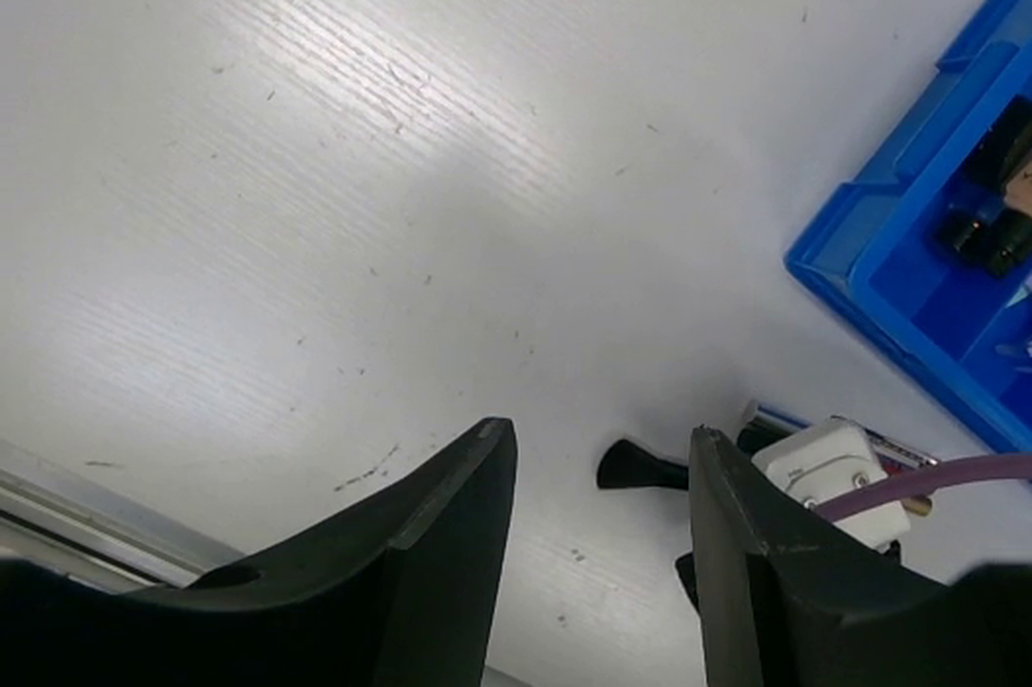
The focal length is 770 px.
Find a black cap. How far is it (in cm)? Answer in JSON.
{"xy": [1017, 236], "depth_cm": 36.9}
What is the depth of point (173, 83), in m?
0.34
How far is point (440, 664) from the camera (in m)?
0.10
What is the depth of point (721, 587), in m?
0.10
